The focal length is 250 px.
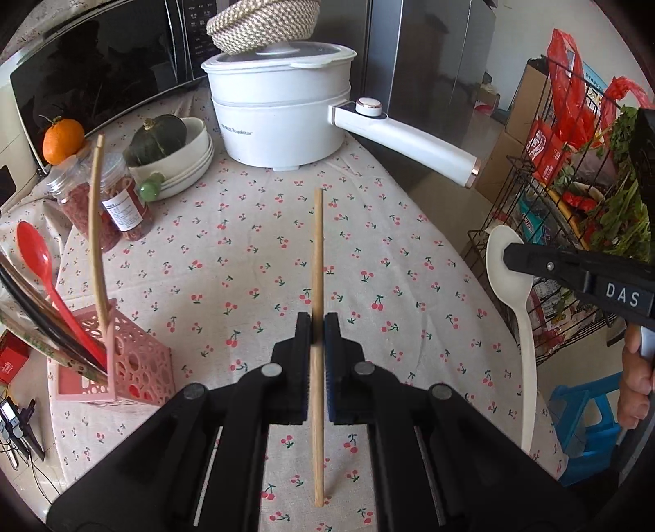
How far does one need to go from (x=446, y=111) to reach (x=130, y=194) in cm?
85.5

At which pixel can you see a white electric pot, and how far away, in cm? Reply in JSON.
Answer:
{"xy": [278, 123], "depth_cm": 29.8}

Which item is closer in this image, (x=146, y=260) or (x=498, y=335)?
(x=498, y=335)

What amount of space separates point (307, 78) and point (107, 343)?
331 mm

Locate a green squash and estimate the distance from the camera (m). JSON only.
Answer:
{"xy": [158, 139], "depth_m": 0.286}

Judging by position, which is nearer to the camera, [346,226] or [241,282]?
[241,282]

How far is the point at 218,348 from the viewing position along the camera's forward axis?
22.1 cm

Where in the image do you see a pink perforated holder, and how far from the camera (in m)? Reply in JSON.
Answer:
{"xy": [135, 368], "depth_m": 0.142}

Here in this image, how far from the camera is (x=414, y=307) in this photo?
0.249 meters

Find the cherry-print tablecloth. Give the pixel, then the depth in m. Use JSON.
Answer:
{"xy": [246, 254], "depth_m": 0.286}

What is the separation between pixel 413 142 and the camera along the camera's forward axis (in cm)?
26.6

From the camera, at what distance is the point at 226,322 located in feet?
0.778

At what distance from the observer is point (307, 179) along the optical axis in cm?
36.5

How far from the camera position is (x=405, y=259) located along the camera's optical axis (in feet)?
0.934

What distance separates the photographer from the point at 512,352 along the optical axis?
206mm

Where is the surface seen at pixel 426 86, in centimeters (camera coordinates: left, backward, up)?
(-26.3, -45.6, 40.8)

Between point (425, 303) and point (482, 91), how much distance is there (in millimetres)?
2393

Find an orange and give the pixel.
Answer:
(64, 139)

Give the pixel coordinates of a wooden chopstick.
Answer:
[317,254]

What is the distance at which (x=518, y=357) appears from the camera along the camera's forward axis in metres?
0.200

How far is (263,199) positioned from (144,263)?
187 mm

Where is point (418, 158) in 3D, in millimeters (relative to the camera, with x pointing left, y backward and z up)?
(-125, -274, 120)

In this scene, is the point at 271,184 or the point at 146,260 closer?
the point at 146,260
